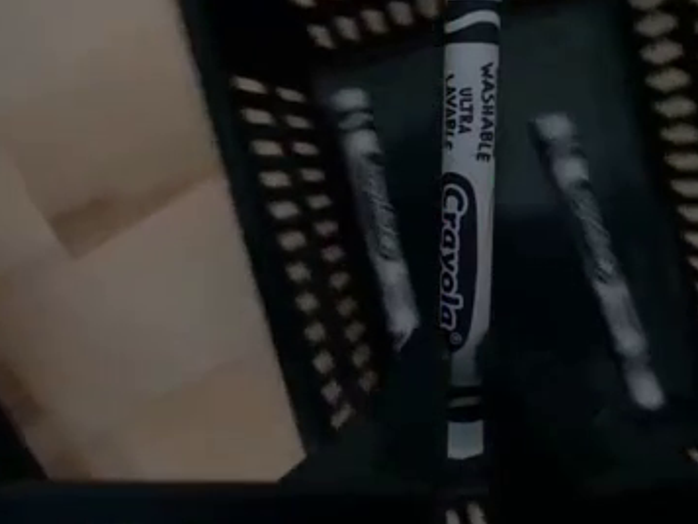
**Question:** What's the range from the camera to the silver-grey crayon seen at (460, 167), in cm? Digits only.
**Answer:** 10.8

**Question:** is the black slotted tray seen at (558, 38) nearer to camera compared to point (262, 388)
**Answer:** Yes

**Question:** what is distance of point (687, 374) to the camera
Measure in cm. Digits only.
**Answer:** 16.9

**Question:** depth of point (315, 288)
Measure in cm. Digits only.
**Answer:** 14.6

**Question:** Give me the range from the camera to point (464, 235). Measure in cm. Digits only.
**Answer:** 10.8

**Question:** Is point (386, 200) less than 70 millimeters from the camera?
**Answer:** No

